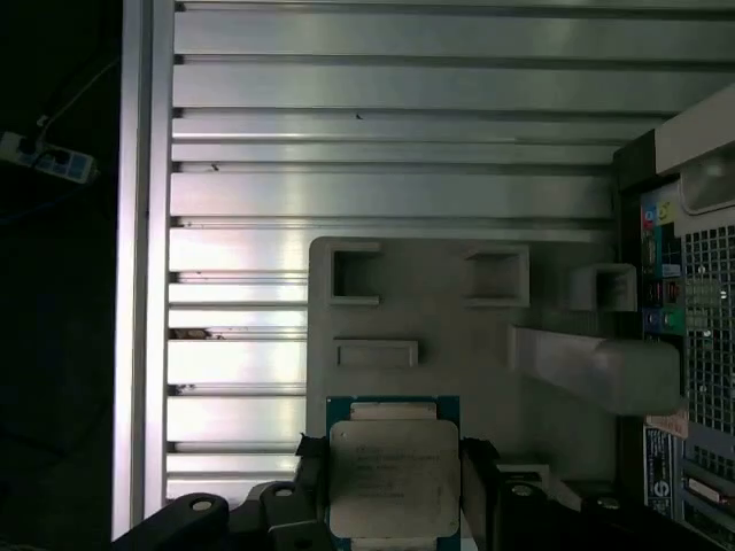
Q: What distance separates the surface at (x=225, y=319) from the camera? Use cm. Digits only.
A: 32.1
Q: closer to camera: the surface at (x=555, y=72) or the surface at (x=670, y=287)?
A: surface at (x=670, y=287)
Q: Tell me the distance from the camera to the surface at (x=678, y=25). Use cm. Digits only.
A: 33.6
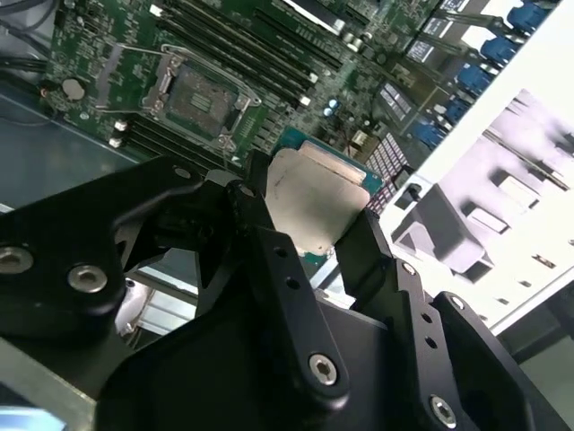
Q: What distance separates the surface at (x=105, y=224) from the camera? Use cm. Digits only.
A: 7.6
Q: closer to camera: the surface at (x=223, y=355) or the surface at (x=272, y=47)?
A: surface at (x=223, y=355)
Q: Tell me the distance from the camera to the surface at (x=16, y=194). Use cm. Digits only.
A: 26.0
